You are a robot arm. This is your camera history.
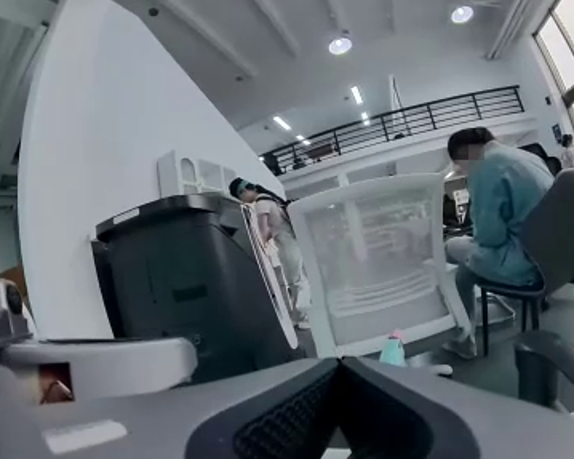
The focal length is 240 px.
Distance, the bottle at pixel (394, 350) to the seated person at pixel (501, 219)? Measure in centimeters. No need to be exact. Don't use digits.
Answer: Seventy-eight centimetres.
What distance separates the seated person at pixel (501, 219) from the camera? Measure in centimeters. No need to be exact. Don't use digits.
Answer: Sixty-two centimetres.
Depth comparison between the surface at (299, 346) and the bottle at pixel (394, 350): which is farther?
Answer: The surface at (299, 346).
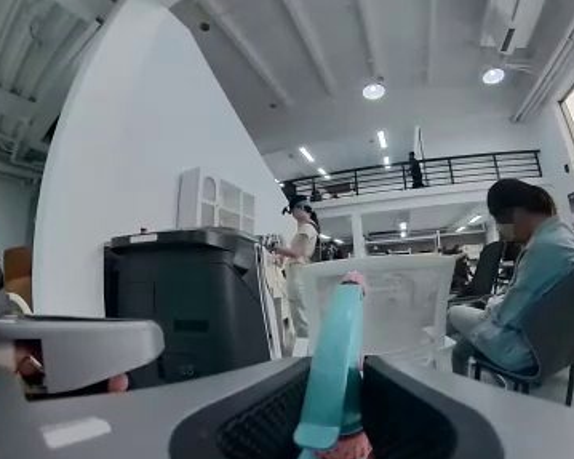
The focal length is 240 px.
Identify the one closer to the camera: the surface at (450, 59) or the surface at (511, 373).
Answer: The surface at (511, 373).
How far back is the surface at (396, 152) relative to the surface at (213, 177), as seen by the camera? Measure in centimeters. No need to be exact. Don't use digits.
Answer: Two hundred ninety-four centimetres.
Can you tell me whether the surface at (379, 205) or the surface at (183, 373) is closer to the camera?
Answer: The surface at (183, 373).
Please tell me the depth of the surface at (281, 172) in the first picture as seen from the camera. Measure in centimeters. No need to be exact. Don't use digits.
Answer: Six hundred forty-three centimetres.
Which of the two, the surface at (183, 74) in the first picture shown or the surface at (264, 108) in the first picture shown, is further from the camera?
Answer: The surface at (264, 108) in the first picture shown.
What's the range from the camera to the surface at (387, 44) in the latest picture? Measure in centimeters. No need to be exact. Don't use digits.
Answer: Three hundred eighty-nine centimetres.
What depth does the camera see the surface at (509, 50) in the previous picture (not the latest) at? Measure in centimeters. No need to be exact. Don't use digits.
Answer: Three hundred twelve centimetres.
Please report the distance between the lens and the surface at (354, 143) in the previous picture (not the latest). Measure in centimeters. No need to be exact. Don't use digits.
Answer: Five hundred thirty-nine centimetres.
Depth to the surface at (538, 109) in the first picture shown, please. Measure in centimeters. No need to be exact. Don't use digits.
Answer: Two hundred ninety-two centimetres.
